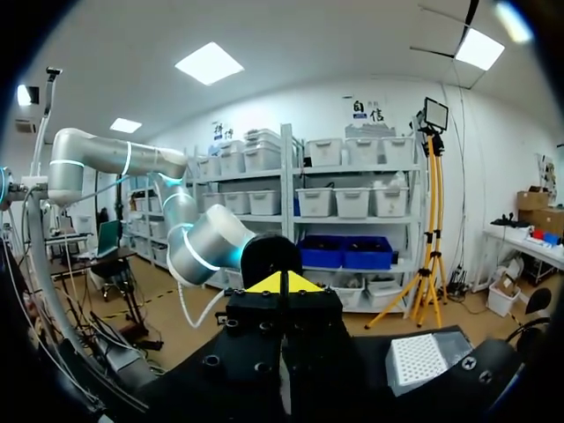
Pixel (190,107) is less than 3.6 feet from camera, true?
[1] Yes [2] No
[2]
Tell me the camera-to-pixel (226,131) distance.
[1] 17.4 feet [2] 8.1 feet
[2]
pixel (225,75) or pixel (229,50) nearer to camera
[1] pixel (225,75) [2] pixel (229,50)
[2]
